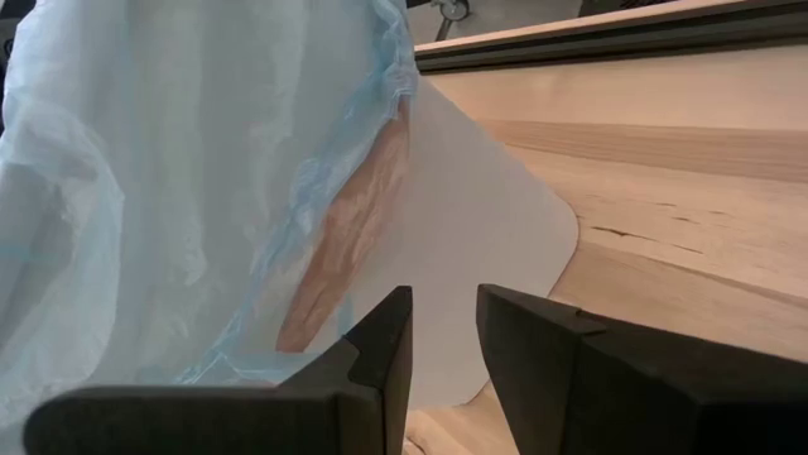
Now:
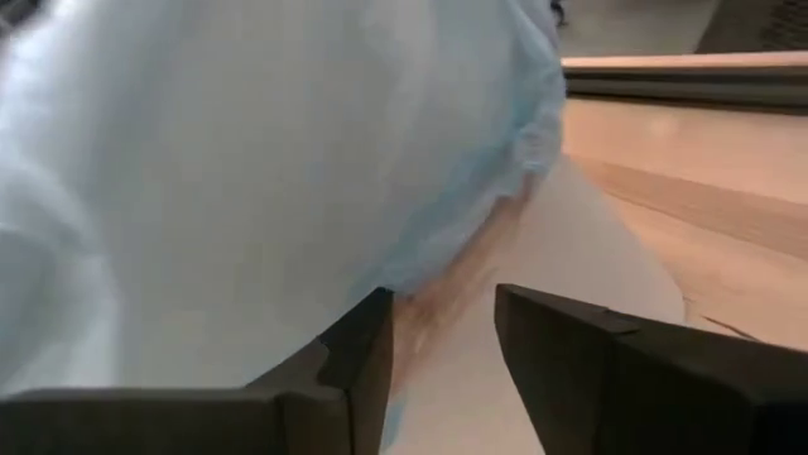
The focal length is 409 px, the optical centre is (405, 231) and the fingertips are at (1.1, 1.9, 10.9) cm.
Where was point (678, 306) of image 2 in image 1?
[573, 224]
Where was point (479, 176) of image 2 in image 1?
[361, 109]
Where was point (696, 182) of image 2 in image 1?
[575, 123]
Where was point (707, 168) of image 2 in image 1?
[583, 110]
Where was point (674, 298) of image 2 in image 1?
[568, 217]
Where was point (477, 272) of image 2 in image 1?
[385, 179]
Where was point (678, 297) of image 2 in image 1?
[572, 216]
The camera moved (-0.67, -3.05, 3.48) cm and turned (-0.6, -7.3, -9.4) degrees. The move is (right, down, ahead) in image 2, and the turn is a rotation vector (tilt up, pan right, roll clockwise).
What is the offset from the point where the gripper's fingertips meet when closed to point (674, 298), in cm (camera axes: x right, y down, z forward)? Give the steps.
Same point in image 1: (568, 217)
Lens distortion: small
With the camera's turn undone = (568, 217) rotated by (0.6, 7.3, 9.4) degrees = (632, 245)
Shift in y = 245 − 298 = -53 px
Pixels from centre = 245 − 231 = 14 px
Depth = (focal length × move down − pixels from centre × move ahead) / shift = (409 × (-3.05) − 14 × 3.48) / (-53) = (-1247.45 − 48.72) / (-53) = -1296.17 / (-53) = 24.5 cm
Right of the camera ≈ 16.4 cm
Down from the camera ≈ 4.1 cm
From the fingertips = (right, down, depth) − fingertips = (16.4, 4.1, 24.5) − (1.1, 1.9, 10.9) = (15.3, 2.2, 13.6) cm
Between the fingers? no
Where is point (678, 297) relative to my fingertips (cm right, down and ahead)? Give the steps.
Same point in image 1: (572, 216)
Lens distortion: small
With the camera's turn undone = (572, 216) rotated by (0.6, 7.3, 9.4) degrees = (637, 244)
Shift in y = 244 − 297 = -53 px
Pixels from centre = 244 − 231 = 13 px
Depth = (focal length × move down − pixels from centre × move ahead) / shift = (409 × (-3.05) − 13 × 3.48) / (-53) = (-1247.45 − 45.24) / (-53) = -1292.69 / (-53) = 24.4 cm
Right of the camera ≈ 16.5 cm
Down from the camera ≈ 4.0 cm
From the fingertips = (right, down, depth) − fingertips = (16.5, 4.0, 24.4) − (1.1, 1.9, 10.9) = (15.4, 2.1, 13.5) cm
Between the fingers? no
